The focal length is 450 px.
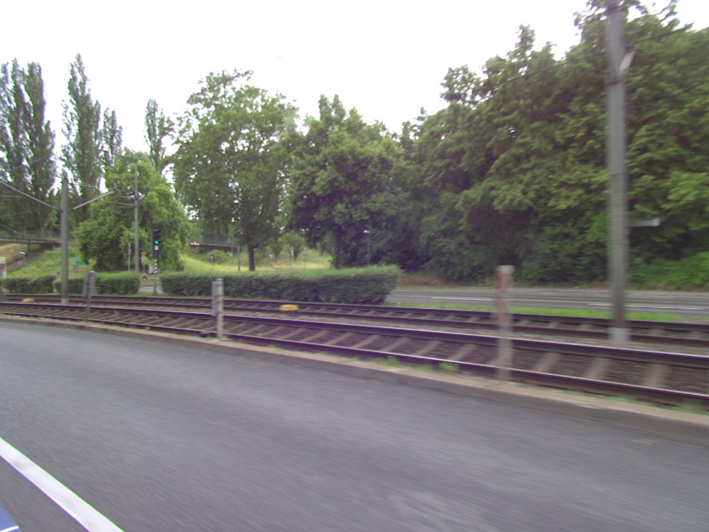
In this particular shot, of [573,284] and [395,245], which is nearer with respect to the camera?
[573,284]

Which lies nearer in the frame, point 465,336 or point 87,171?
point 465,336

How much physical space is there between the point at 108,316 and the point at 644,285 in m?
21.3

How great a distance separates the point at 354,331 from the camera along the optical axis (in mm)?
9399

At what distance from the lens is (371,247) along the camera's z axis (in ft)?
145

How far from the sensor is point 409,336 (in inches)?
335

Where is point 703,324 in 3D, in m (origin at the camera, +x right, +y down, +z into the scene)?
(6.84, 1.12, 9.28)

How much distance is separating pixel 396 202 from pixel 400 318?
60.0 feet

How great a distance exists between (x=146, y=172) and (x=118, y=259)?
11.0m

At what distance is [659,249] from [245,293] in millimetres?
20217

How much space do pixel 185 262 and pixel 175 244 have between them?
7.59 metres

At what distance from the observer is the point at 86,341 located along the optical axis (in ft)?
28.5

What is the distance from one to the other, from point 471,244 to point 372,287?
1362cm

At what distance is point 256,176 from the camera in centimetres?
3187

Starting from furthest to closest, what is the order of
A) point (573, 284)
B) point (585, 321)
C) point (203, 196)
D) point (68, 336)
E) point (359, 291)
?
point (203, 196)
point (573, 284)
point (359, 291)
point (585, 321)
point (68, 336)

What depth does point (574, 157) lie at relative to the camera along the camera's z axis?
72.4 feet

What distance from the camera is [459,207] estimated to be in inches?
970

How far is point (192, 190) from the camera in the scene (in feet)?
111

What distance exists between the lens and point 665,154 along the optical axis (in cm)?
2014

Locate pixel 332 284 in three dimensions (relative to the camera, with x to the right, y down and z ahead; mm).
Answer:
(-808, 624, 16330)

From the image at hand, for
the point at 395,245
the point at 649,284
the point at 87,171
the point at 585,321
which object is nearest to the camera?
the point at 585,321

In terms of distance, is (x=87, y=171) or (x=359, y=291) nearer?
(x=359, y=291)

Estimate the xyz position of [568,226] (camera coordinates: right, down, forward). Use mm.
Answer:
(10115, -1804, 22063)
